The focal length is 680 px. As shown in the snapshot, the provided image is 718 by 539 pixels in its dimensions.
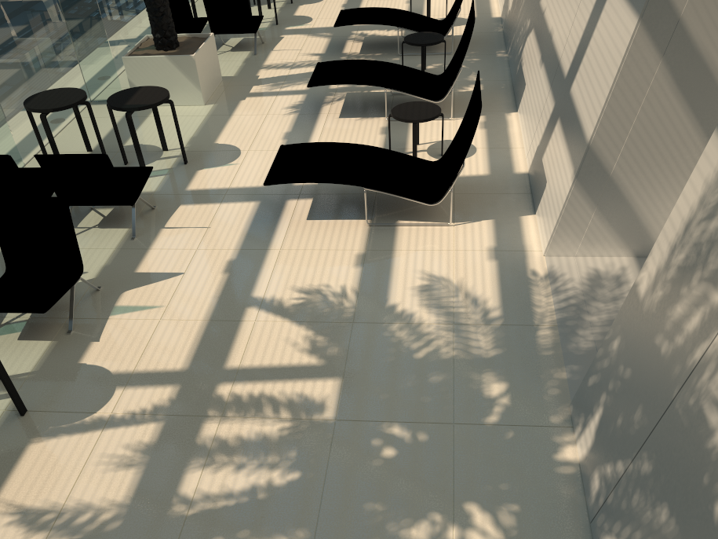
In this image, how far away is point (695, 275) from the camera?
3.37m

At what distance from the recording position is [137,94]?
26.8 ft

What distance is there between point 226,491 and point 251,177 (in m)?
4.54

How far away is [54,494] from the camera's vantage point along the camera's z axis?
425 cm

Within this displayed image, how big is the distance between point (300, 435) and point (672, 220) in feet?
8.65

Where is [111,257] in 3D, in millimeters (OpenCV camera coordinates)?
(-2373, -104, 6742)

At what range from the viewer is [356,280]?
20.2ft

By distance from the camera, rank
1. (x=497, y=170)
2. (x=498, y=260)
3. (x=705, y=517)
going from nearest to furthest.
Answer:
(x=705, y=517)
(x=498, y=260)
(x=497, y=170)

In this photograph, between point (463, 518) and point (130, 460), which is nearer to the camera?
point (463, 518)

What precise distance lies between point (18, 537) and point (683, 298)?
13.2ft

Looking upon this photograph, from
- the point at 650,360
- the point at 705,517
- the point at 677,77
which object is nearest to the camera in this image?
the point at 705,517

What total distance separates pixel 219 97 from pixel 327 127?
2027mm

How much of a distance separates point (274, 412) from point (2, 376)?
6.16 feet

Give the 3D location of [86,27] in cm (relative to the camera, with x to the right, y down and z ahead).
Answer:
(-361, -313, 988)

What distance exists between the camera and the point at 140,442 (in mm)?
4608

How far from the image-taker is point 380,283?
6.10 meters

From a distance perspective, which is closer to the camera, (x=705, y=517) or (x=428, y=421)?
(x=705, y=517)

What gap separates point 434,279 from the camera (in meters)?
6.10

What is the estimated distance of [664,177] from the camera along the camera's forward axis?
19.1 feet

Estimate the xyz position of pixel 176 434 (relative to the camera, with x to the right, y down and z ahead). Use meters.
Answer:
(-1.27, 1.14, 4.65)

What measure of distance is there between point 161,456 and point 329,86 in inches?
278

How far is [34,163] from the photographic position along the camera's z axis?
8710 millimetres

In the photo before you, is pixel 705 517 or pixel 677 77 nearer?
pixel 705 517
